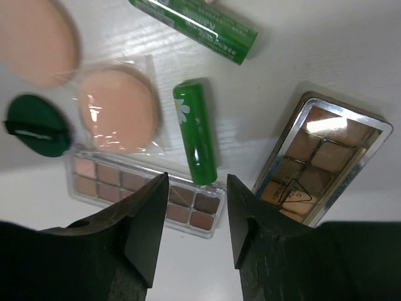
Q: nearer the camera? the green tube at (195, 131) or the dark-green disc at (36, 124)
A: the green tube
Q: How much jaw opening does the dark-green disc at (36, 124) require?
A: 5.4cm
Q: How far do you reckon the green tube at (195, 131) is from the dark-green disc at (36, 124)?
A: 12.8cm
